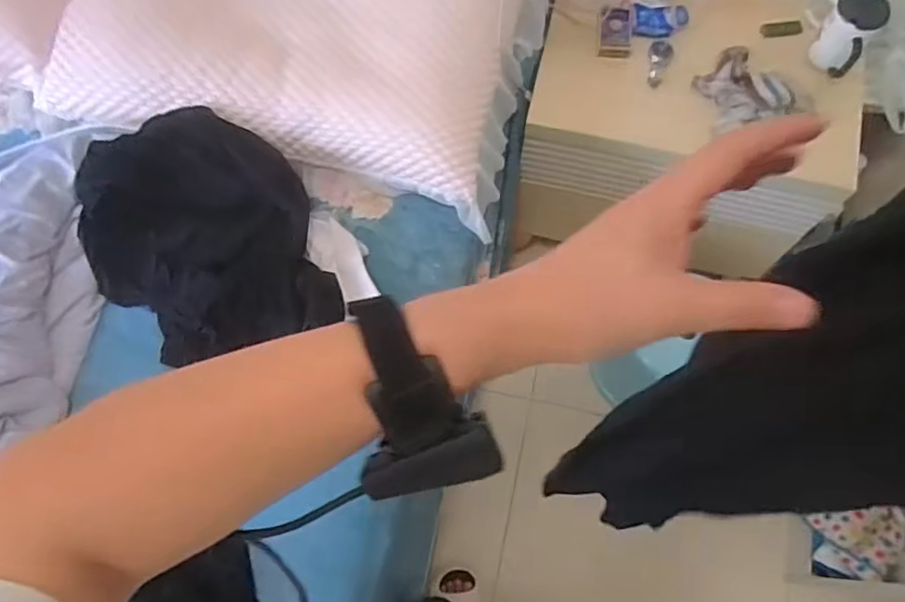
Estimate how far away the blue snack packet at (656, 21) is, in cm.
114.7
